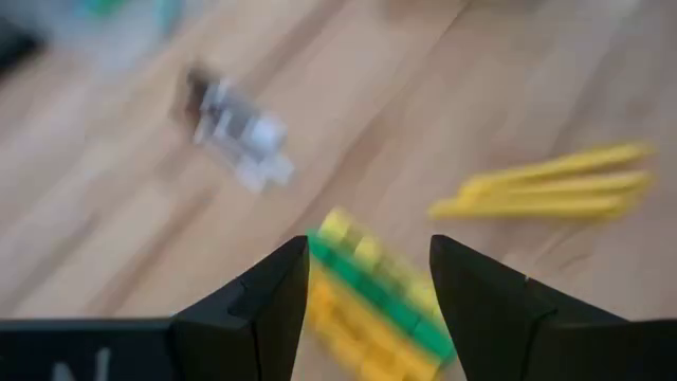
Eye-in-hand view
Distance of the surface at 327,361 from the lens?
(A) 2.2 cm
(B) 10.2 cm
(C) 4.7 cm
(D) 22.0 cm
D
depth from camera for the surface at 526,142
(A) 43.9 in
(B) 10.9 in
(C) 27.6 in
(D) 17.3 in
B
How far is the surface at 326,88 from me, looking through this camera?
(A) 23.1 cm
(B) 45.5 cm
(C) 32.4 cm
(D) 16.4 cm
C
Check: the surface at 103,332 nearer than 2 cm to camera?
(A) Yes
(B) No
B
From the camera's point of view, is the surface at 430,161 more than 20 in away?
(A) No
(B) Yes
A
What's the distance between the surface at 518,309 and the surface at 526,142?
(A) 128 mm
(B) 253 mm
B
